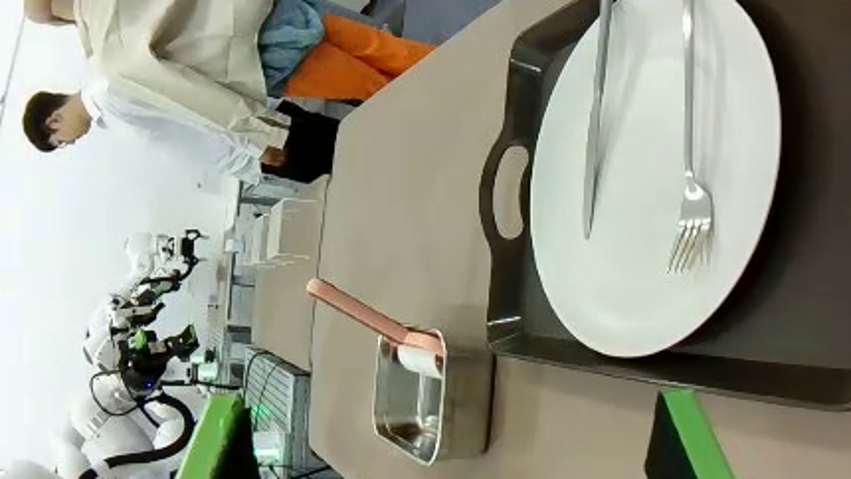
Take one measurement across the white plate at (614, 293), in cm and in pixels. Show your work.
True size: about 22.1 cm
Edges: (621, 354), (680, 29)
Size in the image = sqrt((680 - 621)^2 + (354 - 29)^2) = 330 px
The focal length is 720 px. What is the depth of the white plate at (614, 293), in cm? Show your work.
Distance from the camera = focal length * true size / size in the image = 720 * 22.1 / 330 = 48.2 cm
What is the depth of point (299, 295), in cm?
223.5
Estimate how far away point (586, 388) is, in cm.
52.9
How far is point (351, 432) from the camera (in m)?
1.017
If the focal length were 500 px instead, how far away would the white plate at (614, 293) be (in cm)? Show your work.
Distance from the camera = focal length * true size / size in the image = 500 * 22.1 / 330 = 33.5 cm
